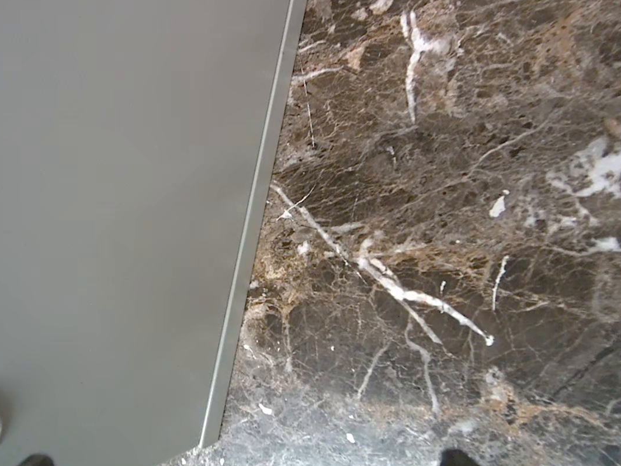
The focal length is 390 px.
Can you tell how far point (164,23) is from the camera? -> about 18.0 cm
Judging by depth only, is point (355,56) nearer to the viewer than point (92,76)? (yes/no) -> no
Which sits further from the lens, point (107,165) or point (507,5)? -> point (507,5)
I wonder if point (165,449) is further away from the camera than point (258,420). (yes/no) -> no
